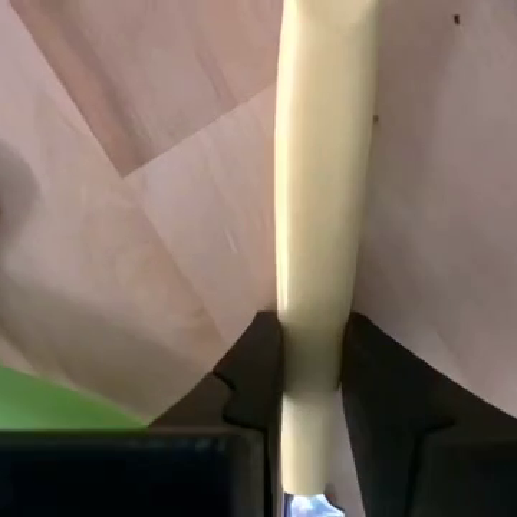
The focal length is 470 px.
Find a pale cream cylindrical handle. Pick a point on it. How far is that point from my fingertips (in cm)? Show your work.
Where the fingertips would meet: at (311, 344), depth ~ 11.0 cm
Pale cream cylindrical handle: at (326, 69), depth ~ 8.0 cm
Forward = object depth - fingertip depth = 8.0 - 11.0 = -3.0 cm
Right of the fingertips ~ 0.0 cm
Down from the fingertips ~ -5.2 cm
Total distance = sqrt(forward**2 + right**2 + down**2) = sqrt((-3.0)**2 + 0.0**2 + (-5.2)**2) = 6.0 cm
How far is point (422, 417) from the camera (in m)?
0.062
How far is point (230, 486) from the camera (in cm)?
3.8
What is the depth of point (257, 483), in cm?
5.4
